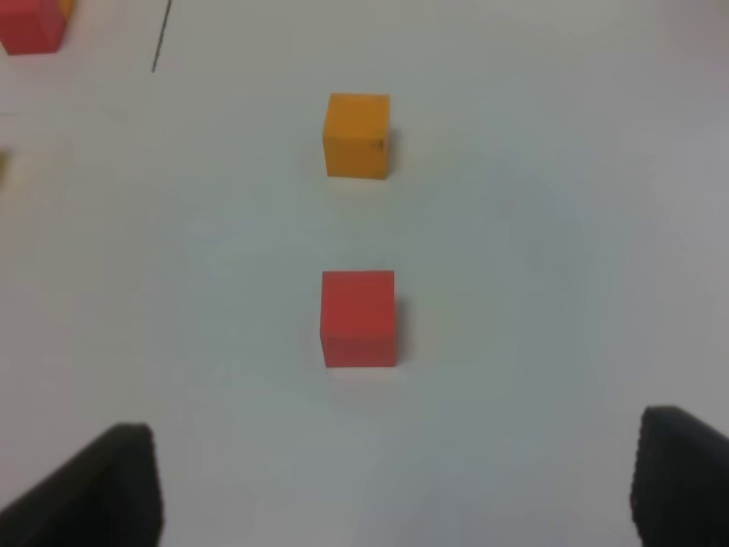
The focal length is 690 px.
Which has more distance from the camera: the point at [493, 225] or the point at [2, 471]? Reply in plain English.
The farther one is the point at [493, 225].

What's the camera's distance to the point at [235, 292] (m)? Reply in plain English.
Estimated at 0.427 m.

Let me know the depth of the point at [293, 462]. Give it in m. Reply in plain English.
About 0.363 m from the camera.

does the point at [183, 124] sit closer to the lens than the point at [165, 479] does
Nope.

